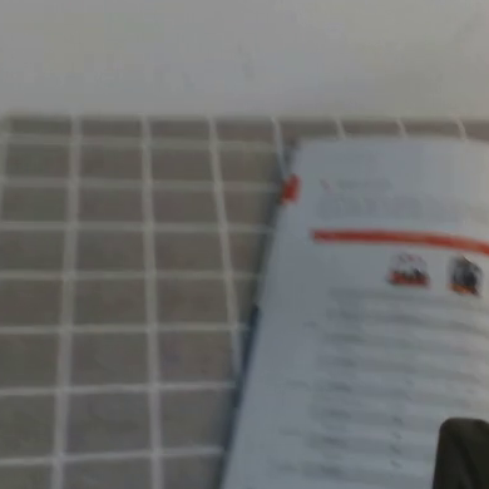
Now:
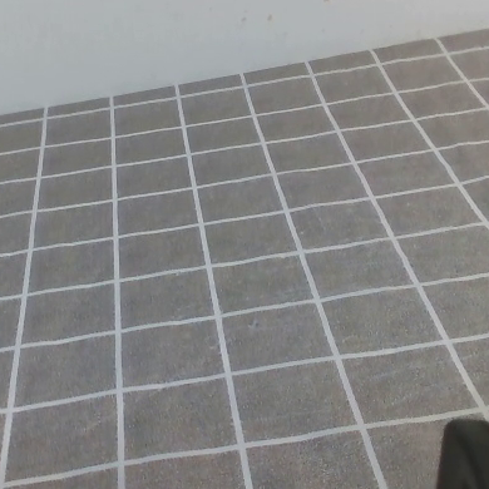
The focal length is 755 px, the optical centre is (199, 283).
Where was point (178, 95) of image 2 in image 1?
[72, 136]
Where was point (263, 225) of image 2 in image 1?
[133, 348]
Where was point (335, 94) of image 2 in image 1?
[228, 174]
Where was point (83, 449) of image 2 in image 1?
out of view
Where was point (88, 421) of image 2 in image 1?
out of view
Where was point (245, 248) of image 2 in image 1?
[111, 377]
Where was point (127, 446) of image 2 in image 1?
out of view
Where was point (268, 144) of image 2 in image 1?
[154, 233]
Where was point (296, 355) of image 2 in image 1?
out of view
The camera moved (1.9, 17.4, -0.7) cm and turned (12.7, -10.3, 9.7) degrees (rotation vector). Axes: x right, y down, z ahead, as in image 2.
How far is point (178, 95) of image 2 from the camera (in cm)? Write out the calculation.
In image 1: (72, 136)
Lens distortion: small
Without the rotation = (72, 136) rotated by (-12.7, 10.3, -9.7) degrees = (202, 317)
Shift in y = 317 - 95 = 222 px
Pixels from centre = 317 - 283 = 34 px
Depth = (focal length * move down - pixels from centre * move ahead) / shift = (755 * 17.4 - 34 * (-0.7)) / 222 = (13137 - (-23.8)) / 222 = 13160.8 / 222 = 59.3 cm
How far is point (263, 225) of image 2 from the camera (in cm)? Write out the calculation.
In image 1: (133, 348)
Lens distortion: small
Without the rotation = (133, 348) rotated by (-12.7, 10.3, -9.7) degrees = (296, 522)
Shift in y = 522 - 225 = 297 px
Pixels from centre = 522 - 283 = 239 px
Depth = (focal length * move down - pixels from centre * move ahead) / shift = (755 * 17.4 - 239 * (-0.7)) / 297 = (13137 - (-167.3)) / 297 = 13304.3 / 297 = 44.8 cm
